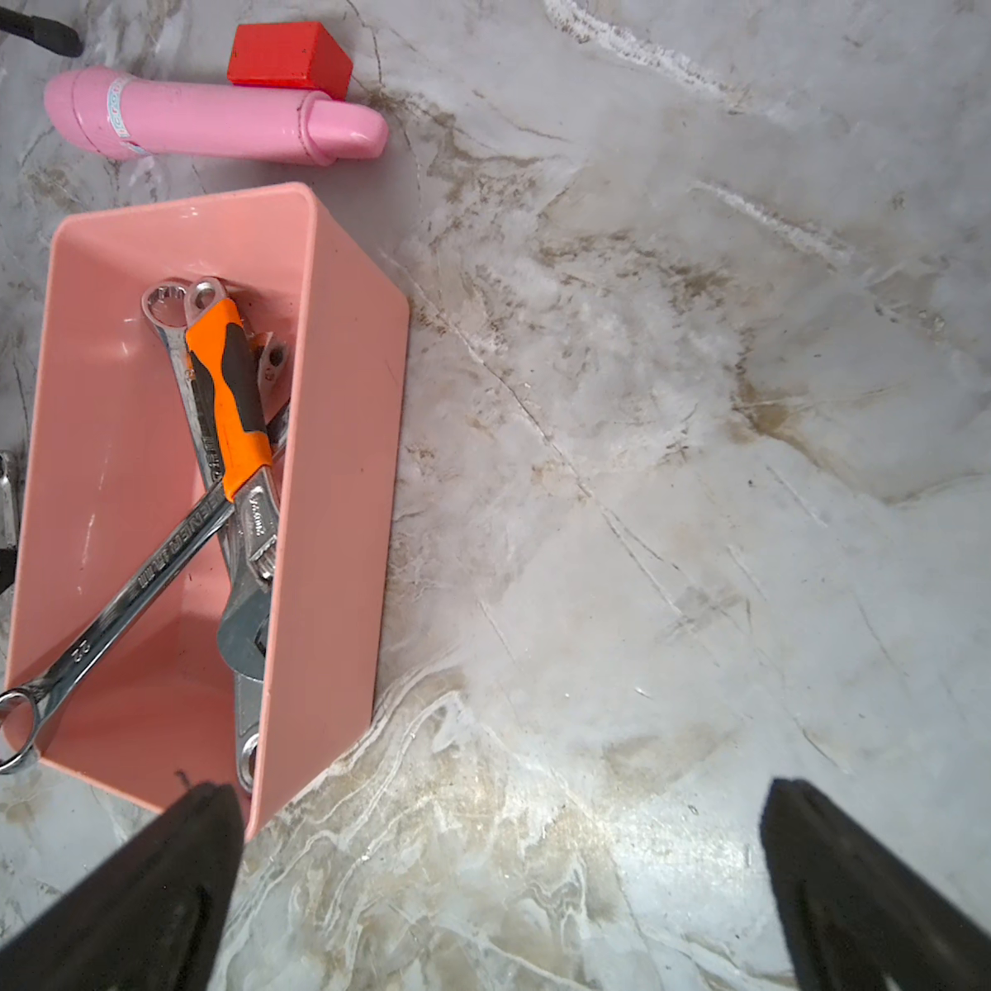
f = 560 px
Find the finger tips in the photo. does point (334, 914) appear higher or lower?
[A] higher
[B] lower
[B] lower
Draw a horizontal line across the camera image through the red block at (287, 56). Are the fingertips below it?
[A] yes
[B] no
[A] yes
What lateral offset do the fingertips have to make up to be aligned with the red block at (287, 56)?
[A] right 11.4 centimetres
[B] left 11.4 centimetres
[B] left 11.4 centimetres
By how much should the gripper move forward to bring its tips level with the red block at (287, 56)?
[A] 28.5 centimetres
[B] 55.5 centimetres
[A] 28.5 centimetres
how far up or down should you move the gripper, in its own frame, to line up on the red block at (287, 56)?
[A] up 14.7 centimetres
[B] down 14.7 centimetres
[A] up 14.7 centimetres
